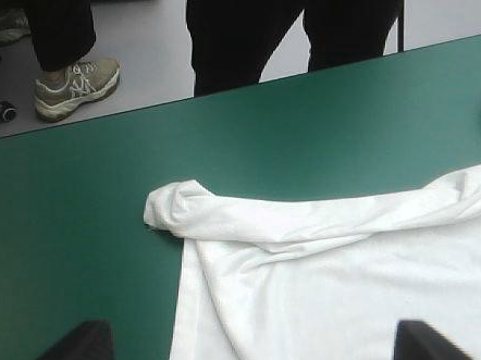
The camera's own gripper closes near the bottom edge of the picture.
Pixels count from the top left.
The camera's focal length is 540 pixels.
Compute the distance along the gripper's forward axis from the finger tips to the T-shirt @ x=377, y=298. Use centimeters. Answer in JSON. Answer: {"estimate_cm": 34.2}
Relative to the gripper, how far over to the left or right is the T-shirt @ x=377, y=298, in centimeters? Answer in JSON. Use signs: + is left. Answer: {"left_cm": -11.9}
